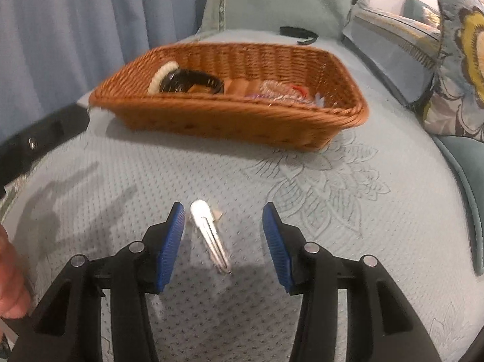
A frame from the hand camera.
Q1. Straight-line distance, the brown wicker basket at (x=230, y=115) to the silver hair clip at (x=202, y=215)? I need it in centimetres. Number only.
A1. 8.2

